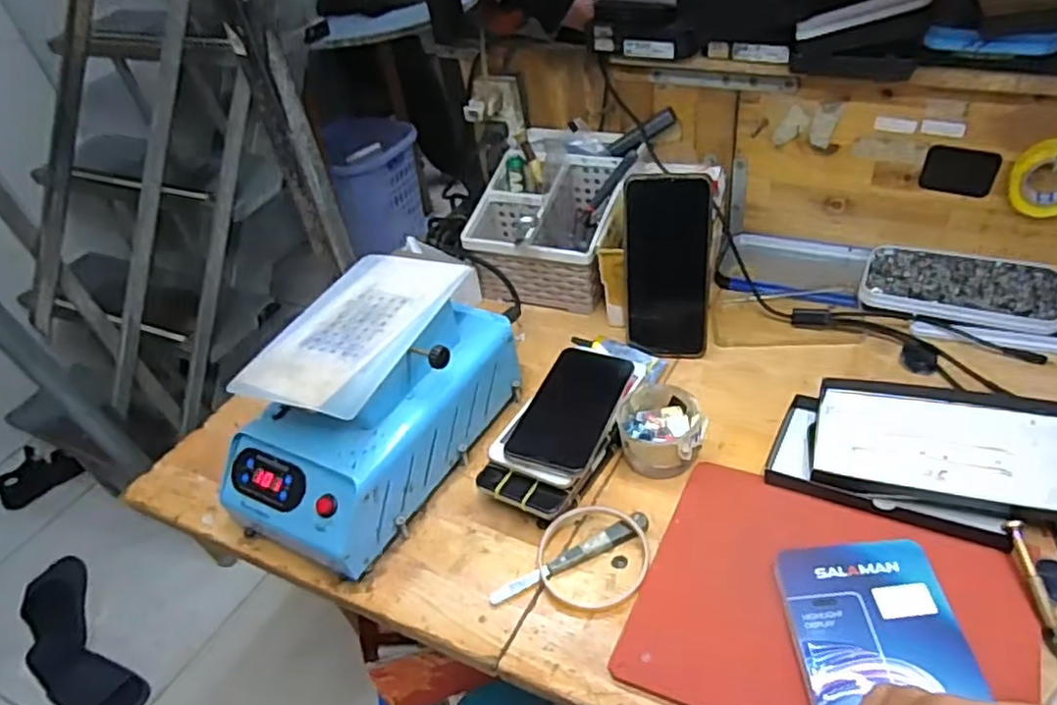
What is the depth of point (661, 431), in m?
0.542
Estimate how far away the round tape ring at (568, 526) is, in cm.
50.9
